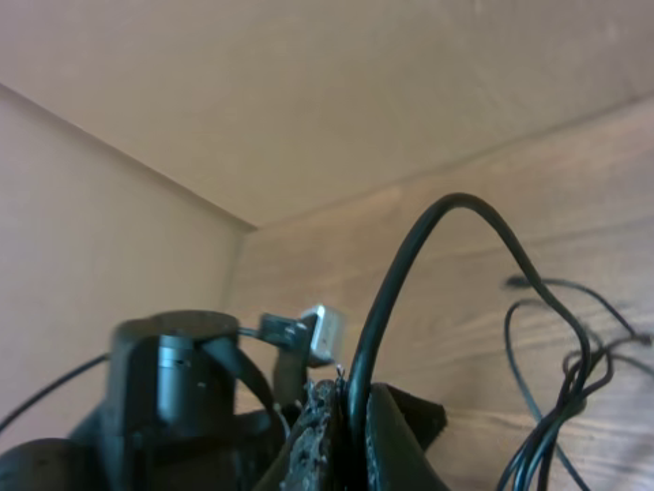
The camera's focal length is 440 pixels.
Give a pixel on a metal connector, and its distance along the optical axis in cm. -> (319, 332), 33.6 centimeters
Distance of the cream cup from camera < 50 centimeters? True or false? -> cream cup not visible
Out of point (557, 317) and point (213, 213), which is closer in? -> point (557, 317)
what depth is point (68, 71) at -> roughly 71.3 centimeters
